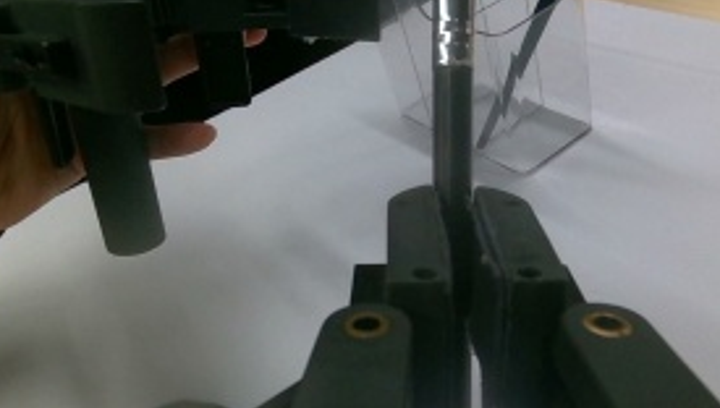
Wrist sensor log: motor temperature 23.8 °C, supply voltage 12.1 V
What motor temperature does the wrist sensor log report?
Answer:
23.8 °C
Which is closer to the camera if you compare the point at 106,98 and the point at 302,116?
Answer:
The point at 106,98.
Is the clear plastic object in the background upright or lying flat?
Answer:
The clear plastic object is standing upright.
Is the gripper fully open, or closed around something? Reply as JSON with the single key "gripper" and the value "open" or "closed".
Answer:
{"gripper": "closed"}
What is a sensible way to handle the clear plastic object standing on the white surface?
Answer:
Gently, to avoid scratching or cracking it
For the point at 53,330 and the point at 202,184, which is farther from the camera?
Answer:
The point at 202,184.
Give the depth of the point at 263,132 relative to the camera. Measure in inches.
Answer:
17.9 inches.
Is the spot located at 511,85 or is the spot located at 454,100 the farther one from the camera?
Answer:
The spot located at 511,85.
